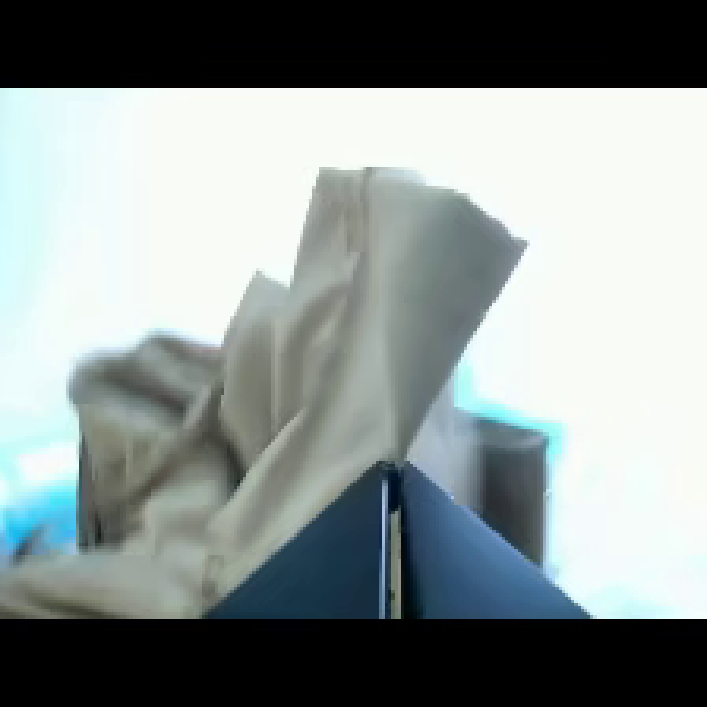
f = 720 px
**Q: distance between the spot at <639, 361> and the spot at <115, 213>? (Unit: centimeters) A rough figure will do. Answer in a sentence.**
The direct distance between the spot at <639, 361> and the spot at <115, 213> works out to 37 centimeters.

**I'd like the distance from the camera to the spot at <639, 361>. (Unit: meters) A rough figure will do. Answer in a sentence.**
From the lens, the spot at <639, 361> is about 0.30 meters away.

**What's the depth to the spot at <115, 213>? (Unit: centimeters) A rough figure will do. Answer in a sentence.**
In camera coordinates, the spot at <115, 213> has a depth of 51 centimeters.

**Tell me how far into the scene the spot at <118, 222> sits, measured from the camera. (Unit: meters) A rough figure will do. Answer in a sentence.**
From where the picture was taken, the spot at <118, 222> is about 0.51 meters away.

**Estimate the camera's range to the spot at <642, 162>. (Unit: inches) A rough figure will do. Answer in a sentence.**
In camera coordinates, the spot at <642, 162> has a depth of 11 inches.

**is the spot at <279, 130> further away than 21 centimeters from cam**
Yes

